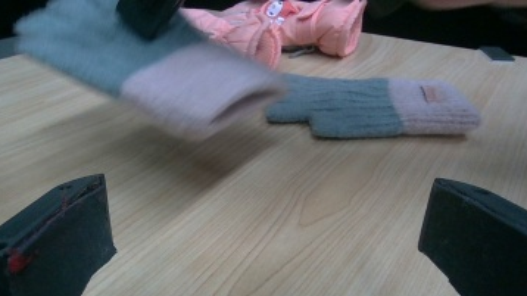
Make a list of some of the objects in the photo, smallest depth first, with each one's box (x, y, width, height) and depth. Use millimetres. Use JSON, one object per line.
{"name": "pink plush bag", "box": [181, 0, 186, 68], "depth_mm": 302}
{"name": "small black object", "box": [480, 46, 35, 16], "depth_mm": 362}

